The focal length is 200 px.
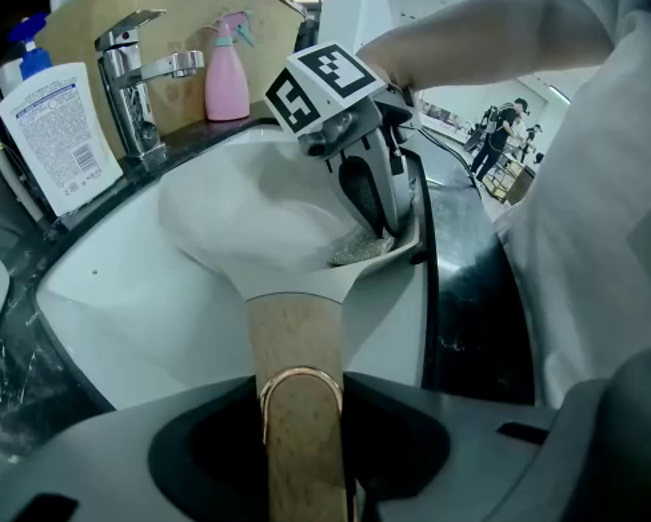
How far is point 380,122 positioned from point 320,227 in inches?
6.78

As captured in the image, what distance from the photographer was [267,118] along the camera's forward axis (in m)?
0.344

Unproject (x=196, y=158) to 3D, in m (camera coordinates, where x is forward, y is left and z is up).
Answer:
(0.238, 0.177, 0.152)

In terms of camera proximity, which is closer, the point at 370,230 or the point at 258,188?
the point at 370,230

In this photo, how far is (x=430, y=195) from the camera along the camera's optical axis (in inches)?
10.01

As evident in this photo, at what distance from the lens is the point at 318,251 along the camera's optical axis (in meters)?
0.271

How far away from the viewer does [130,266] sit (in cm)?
14.5

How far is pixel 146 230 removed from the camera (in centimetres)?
17.0

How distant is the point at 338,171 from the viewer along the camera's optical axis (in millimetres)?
224

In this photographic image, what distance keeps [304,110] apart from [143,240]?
0.208 metres

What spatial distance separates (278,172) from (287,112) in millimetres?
151

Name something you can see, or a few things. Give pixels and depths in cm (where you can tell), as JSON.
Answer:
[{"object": "white pump bottle", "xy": [60, 128]}, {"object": "pink spray bottle", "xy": [226, 70]}, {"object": "chrome faucet", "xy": [136, 88]}, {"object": "pan bowl", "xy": [248, 220], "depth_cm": 28.2}, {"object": "scrubber", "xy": [363, 252]}]

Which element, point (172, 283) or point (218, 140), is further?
point (218, 140)

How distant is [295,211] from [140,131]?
25.1 centimetres

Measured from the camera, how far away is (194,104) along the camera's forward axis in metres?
0.281

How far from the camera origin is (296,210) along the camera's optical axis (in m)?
0.317

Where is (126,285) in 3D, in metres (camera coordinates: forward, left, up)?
(0.137, 0.189, -0.020)

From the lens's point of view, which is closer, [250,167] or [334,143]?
[334,143]
